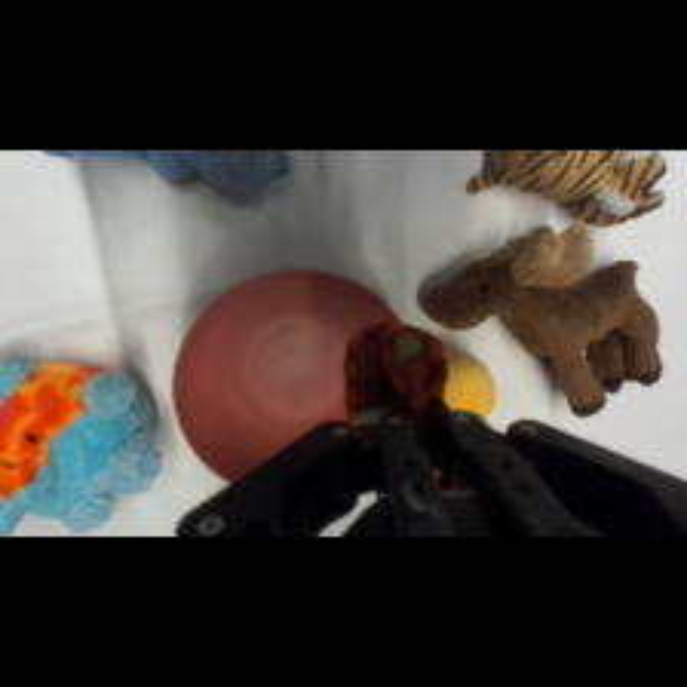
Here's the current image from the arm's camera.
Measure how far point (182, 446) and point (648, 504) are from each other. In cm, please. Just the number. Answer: 32.4
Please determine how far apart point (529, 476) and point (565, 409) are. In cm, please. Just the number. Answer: 35.6
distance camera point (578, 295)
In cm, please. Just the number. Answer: 30.1
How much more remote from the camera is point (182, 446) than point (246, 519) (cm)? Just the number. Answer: 24.5
